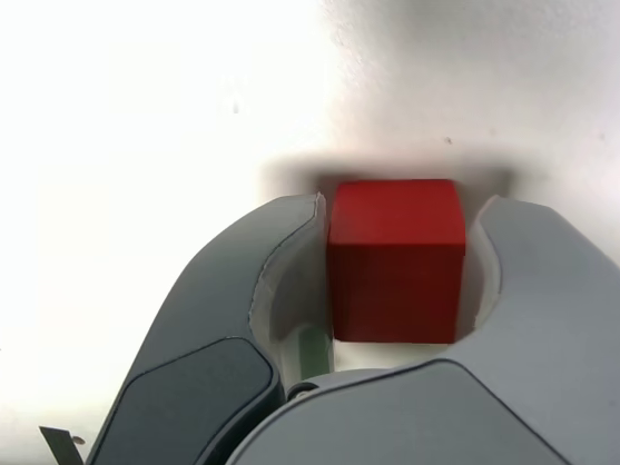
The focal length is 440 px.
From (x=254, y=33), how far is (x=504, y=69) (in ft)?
0.25

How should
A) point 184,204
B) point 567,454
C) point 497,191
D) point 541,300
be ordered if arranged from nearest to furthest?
point 567,454 < point 541,300 < point 497,191 < point 184,204

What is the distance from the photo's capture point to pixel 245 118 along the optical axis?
0.482ft

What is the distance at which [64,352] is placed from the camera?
231 mm

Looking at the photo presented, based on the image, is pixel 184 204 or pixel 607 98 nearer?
pixel 607 98

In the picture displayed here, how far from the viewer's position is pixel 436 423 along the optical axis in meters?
0.06

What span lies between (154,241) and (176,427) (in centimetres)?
12.9

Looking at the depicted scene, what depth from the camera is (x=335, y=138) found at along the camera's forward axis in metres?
0.15

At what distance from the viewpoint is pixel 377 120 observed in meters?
0.14

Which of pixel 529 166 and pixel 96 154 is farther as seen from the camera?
pixel 96 154

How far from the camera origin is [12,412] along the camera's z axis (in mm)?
272

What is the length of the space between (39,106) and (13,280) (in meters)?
0.10

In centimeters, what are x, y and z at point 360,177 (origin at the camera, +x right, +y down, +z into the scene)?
(1.8, -1.9, 15.3)

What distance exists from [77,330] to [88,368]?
3.0 centimetres

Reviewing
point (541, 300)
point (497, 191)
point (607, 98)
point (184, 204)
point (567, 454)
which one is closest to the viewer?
point (567, 454)

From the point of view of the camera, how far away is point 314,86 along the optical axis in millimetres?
138

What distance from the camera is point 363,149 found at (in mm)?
147

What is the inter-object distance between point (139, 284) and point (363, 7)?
0.479 feet

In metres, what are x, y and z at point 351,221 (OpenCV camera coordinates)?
(0.012, -0.003, 0.127)

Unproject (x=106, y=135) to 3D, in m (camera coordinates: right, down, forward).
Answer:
(-0.073, -0.035, 0.157)

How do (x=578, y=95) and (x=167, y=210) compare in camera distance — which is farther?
(x=167, y=210)

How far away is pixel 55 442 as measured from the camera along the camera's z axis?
0.935 feet

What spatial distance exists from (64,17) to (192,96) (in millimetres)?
44
